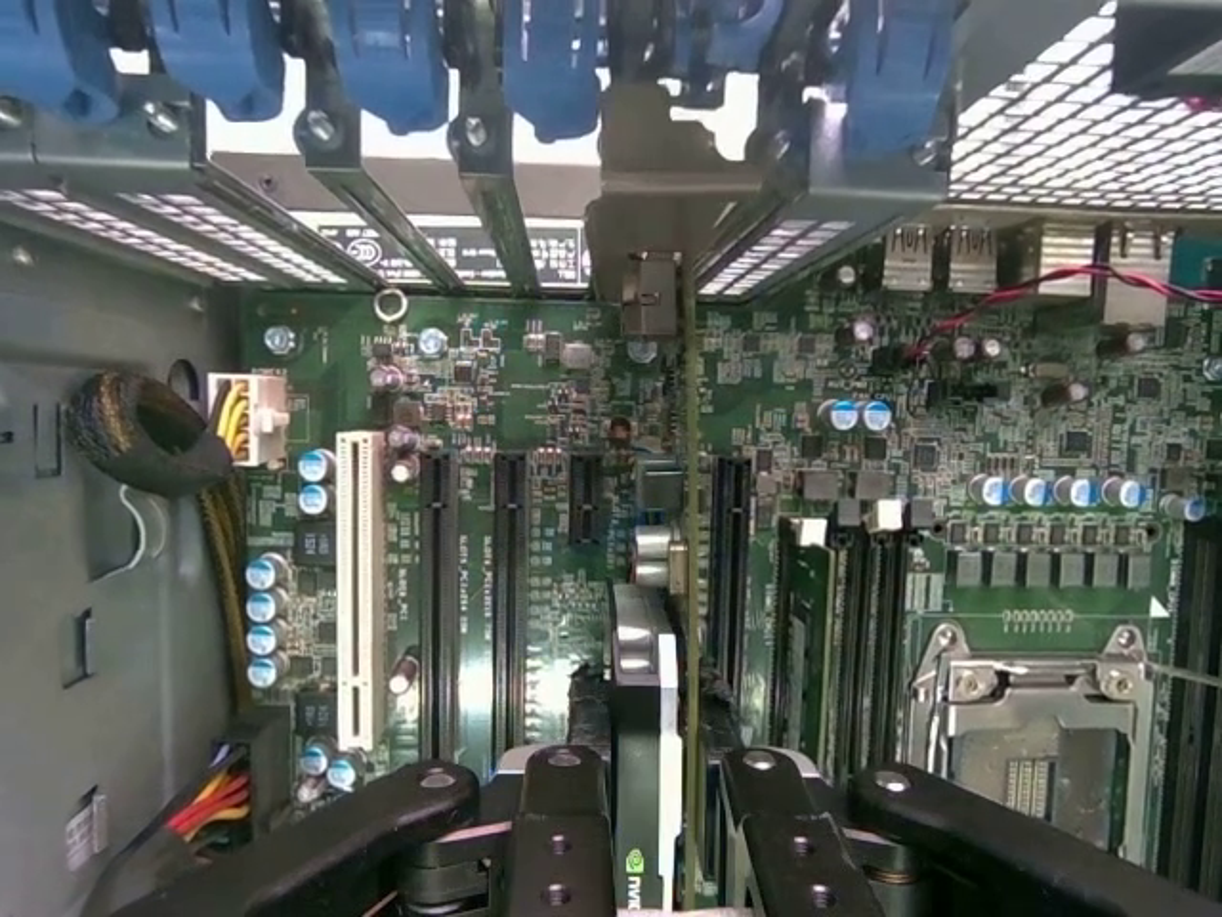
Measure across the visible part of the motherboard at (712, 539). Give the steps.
True size ≈ 27.4 cm
Edge pixels: (249, 498), (1181, 581)
Apparent size = √((1181 − 249)² + (581 − 498)²) = 936 px
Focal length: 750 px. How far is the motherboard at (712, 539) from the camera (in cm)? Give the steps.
Distance = focal length × true size ÷ apparent size = 750 × 27.4 ÷ 936 = 22.0 cm
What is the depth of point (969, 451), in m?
0.22
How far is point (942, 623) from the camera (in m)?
0.22
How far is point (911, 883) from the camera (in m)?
0.09
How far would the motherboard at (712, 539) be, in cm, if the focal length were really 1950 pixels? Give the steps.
Distance = focal length × true size ÷ apparent size = 1950 × 27.4 ÷ 936 = 57.1 cm
